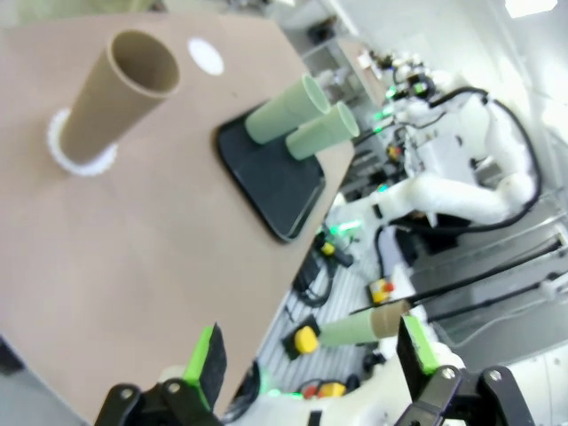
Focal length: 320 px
[request] If this photo were flipped vertically, which side would the brown cup @ (101, 102) be on, left or right?
[reply] left
[request] If the box drawn around the green cup @ (303, 102) is expanded until it covers the brown cup @ (101, 102) too, which vertical edge of the box stays where it was, the right or left one?
[reply] right
[request] Were both items moved onto the same ray from the camera without changing their distances, which would be the occluder, the green cup @ (303, 102) or the brown cup @ (101, 102)?
[reply] the brown cup
